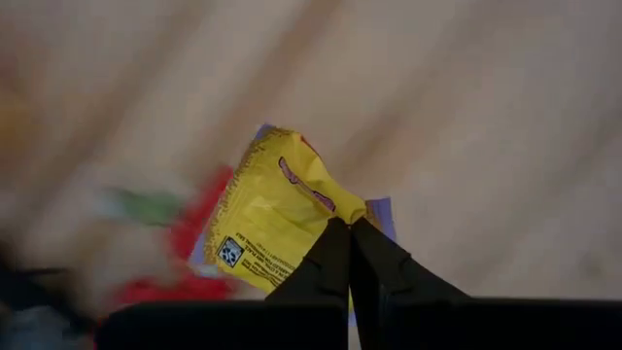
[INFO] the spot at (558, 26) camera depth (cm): 21
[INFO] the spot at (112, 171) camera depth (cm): 23
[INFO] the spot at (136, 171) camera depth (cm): 23
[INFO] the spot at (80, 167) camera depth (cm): 23
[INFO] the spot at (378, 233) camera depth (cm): 9
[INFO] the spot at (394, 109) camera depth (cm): 22
